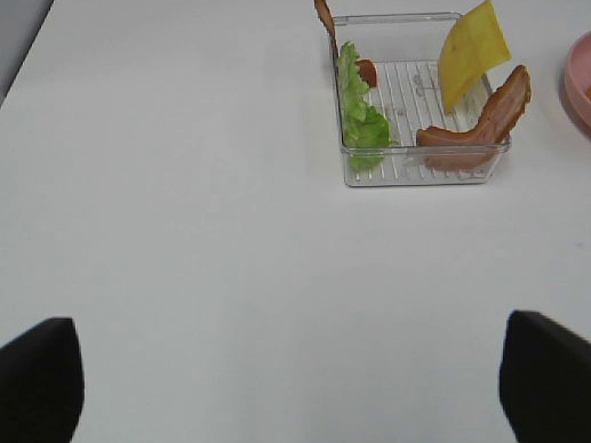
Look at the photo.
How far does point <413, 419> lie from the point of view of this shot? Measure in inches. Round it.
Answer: 14
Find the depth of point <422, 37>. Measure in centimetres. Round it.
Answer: 57
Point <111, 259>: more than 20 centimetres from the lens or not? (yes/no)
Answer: yes
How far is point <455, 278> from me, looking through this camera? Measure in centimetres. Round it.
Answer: 42
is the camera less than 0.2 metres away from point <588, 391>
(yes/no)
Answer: yes
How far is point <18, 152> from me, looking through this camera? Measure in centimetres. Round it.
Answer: 50
